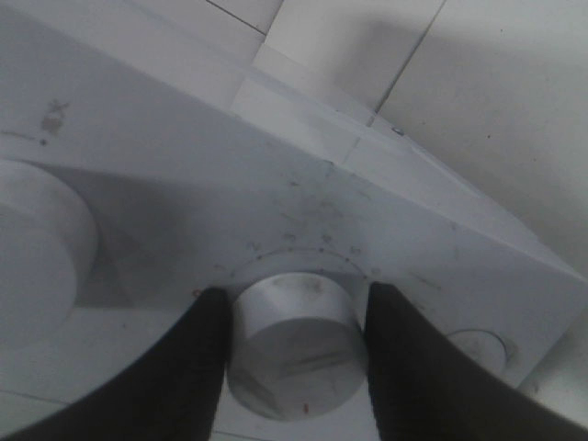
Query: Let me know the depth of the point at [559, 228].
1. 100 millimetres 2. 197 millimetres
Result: 2
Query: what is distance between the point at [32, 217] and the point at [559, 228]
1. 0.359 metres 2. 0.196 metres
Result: 2
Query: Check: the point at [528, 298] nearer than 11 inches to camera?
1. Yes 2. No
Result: 1
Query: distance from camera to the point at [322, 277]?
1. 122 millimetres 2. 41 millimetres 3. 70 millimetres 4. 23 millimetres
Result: 1
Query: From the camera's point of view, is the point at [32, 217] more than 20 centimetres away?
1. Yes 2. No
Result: 2
